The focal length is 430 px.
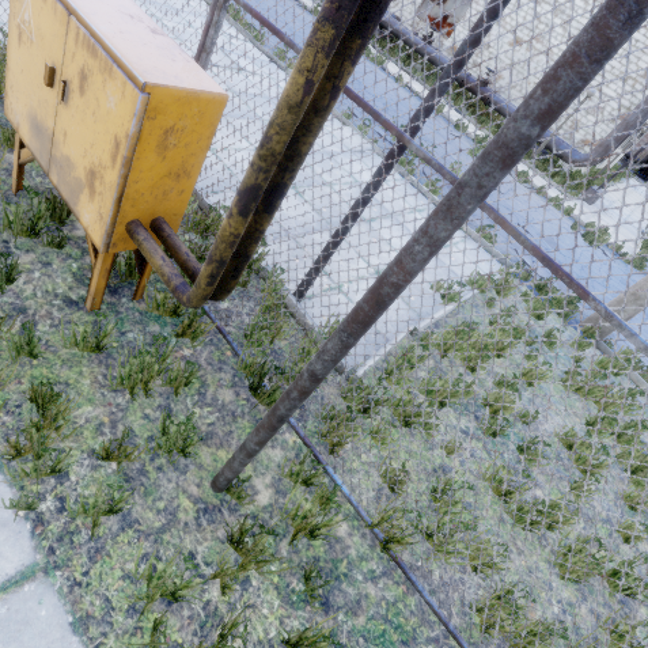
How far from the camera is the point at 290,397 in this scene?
2.41 meters

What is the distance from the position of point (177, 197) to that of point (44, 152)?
1.16m

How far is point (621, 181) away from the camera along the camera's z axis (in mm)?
34155

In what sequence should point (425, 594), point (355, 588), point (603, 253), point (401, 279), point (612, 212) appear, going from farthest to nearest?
point (612, 212) → point (603, 253) → point (425, 594) → point (355, 588) → point (401, 279)

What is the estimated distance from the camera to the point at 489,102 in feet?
69.4

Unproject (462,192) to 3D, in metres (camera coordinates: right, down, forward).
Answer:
(0.49, -0.48, 1.57)

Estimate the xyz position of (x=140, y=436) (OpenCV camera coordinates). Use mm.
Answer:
(-1348, 815, 3139)

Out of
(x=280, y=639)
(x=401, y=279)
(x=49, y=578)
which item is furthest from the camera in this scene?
(x=280, y=639)

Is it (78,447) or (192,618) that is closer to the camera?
(192,618)

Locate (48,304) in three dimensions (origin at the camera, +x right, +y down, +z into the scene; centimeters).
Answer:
(-227, -16, 339)

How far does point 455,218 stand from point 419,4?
3109 cm

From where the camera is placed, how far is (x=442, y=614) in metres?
3.48

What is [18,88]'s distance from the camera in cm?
314

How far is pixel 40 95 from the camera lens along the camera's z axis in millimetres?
2959

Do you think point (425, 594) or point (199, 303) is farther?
point (425, 594)

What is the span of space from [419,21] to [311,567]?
31072 mm

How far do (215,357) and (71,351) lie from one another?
1186 mm

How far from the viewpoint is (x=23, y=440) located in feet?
8.27

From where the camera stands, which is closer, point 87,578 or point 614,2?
point 614,2

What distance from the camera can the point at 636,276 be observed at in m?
14.8

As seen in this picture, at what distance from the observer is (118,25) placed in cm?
256

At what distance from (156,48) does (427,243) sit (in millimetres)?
2273

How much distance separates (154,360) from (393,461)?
7.90 ft
